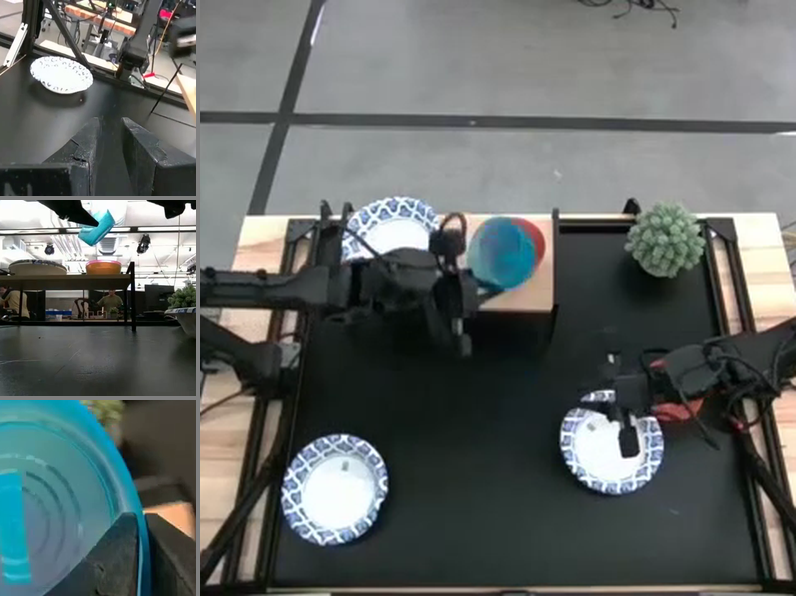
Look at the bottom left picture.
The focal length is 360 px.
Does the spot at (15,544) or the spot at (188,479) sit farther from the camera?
spot at (188,479)
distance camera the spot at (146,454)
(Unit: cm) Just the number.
52.9
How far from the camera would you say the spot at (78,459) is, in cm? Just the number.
12.4
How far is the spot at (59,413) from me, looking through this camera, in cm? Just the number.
11.7
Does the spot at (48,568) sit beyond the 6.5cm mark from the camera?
yes
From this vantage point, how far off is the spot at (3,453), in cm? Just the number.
13.4
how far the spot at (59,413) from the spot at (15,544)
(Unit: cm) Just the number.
5.5
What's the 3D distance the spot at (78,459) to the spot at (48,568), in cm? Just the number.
4.5
